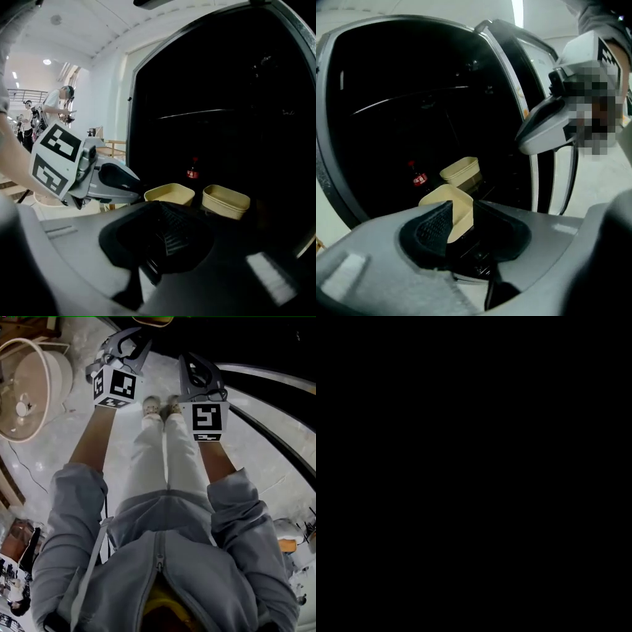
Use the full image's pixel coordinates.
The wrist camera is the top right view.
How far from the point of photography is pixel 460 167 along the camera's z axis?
443 millimetres

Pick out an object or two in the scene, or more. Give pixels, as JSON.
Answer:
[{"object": "open fridge", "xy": [318, 142]}, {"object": "beige open container", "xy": [448, 198]}]

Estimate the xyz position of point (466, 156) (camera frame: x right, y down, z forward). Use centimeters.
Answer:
(-3.5, -0.5, 46.1)

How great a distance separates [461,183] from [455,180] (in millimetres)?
38

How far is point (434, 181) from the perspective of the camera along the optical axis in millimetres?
391

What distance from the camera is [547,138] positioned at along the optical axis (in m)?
0.10

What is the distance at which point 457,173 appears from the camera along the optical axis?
1.094 feet

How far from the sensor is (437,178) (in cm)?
39.9

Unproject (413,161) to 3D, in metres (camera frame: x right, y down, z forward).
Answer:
(-0.208, 0.012, 0.280)

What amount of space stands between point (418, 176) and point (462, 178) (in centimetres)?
16.1

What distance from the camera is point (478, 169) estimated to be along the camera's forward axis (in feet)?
1.32

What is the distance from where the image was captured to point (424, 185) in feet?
0.96

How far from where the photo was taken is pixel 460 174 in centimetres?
33.9
